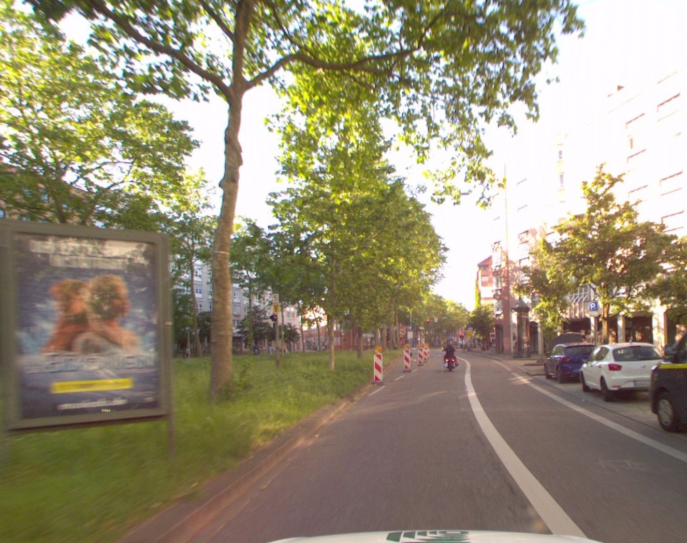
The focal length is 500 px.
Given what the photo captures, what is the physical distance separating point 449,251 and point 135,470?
159 feet

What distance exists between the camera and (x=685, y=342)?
7.37m

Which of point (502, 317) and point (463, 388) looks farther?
point (502, 317)

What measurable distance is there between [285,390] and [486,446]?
5.69 m

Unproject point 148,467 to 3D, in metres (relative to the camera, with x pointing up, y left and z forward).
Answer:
(-1.92, 1.89, 5.09)

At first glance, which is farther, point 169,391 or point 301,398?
point 301,398

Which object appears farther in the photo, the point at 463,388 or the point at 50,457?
the point at 463,388

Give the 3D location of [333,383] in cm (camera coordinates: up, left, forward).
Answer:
(-295, 23, 1334)

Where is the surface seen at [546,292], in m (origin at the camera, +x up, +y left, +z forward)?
(-1.21, -12.92, 30.52)

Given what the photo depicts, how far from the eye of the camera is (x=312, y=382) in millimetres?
12572

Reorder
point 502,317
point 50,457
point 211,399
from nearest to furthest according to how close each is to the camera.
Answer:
point 50,457, point 211,399, point 502,317

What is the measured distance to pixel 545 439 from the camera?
715cm

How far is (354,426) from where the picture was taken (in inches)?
355

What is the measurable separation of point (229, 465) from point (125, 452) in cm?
103

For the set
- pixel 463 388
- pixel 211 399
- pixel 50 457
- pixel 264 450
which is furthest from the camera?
pixel 463 388

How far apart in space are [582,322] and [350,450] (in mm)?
44113

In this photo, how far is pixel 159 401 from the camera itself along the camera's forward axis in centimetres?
555

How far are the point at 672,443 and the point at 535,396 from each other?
6.62 m

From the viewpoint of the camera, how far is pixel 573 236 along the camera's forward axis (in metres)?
21.9

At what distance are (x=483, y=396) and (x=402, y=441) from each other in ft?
21.6

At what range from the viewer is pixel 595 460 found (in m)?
5.77

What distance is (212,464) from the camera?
5.63m

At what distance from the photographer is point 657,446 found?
20.9 feet
